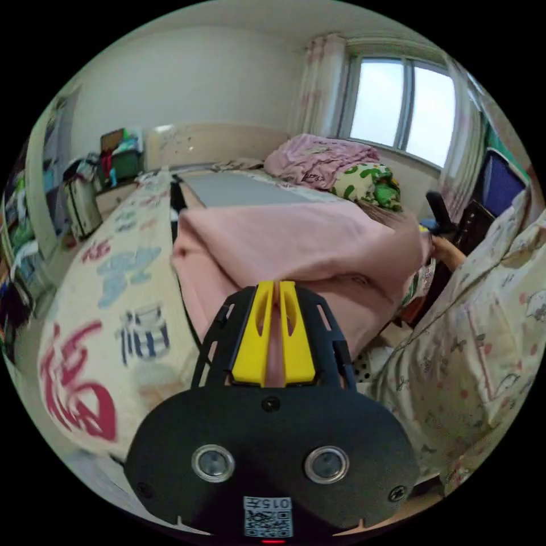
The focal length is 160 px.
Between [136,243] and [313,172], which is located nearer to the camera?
[136,243]

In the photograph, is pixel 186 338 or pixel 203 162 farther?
pixel 203 162

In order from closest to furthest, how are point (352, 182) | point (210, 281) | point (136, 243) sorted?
point (210, 281) → point (136, 243) → point (352, 182)

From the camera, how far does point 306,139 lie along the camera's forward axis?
1622 millimetres

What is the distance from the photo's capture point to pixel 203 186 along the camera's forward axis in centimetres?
94.0

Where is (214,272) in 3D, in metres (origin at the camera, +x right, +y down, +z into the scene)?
(-0.107, -0.012, 0.272)

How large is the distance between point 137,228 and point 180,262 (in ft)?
1.33

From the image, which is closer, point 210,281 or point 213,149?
point 210,281

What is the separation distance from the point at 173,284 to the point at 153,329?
0.10 metres

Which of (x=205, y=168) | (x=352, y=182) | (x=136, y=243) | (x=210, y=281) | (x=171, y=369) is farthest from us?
(x=205, y=168)

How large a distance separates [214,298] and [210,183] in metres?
1.16

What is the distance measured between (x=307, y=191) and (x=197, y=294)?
1.25 metres

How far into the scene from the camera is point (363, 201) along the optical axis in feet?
3.52

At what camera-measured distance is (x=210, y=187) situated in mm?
931

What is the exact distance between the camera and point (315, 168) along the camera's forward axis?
4.329 ft

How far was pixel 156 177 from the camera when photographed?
4.960 feet

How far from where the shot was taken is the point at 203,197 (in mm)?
724

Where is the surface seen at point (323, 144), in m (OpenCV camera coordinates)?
(0.587, -1.617, 1.472)

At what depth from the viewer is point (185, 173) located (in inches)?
65.08

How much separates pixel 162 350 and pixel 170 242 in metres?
0.31

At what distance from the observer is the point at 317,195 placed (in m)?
1.09

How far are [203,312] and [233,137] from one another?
130.95 inches

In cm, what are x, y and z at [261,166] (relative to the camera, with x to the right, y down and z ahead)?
(-20.1, -177.1, 215.3)
